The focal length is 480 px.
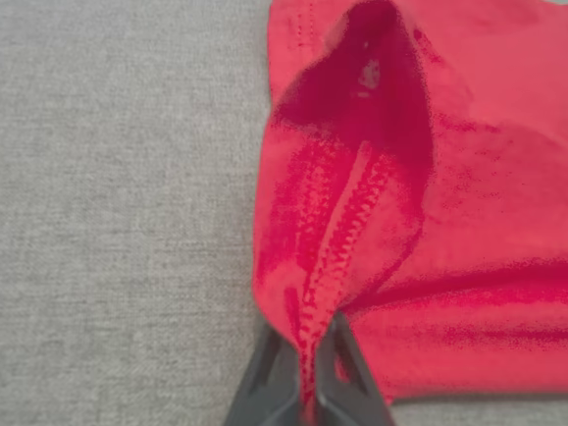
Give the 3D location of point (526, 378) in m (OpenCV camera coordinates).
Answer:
(0.056, 0.038, 0.103)

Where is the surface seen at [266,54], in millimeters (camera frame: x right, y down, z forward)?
(-6, -62, 201)

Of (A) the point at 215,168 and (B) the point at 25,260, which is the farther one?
(A) the point at 215,168

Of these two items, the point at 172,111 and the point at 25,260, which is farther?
the point at 172,111

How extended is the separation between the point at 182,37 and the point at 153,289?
125 millimetres

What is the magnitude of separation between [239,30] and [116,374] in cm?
15.9

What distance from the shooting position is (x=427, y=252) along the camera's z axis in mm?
117

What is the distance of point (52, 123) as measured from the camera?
158mm

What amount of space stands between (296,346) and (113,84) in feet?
0.411

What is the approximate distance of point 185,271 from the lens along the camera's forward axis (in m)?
0.120

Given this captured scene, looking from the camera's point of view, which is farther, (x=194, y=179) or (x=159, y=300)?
(x=194, y=179)

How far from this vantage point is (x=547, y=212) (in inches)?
5.12

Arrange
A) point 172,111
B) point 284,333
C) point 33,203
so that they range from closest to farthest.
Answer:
point 284,333, point 33,203, point 172,111

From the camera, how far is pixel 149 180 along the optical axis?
0.141m

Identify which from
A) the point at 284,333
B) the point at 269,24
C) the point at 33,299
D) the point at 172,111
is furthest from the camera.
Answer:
the point at 269,24

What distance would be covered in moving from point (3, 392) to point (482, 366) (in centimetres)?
10.4

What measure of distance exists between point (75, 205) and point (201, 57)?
0.087 metres

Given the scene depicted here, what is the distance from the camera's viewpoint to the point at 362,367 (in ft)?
0.264

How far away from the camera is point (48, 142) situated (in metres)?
0.151

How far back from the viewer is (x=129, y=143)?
0.153 metres

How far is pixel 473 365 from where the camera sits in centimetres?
10.4

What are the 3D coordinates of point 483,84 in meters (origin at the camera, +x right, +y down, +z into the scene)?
(0.081, -0.052, 0.197)

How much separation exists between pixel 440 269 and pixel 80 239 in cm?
9.1
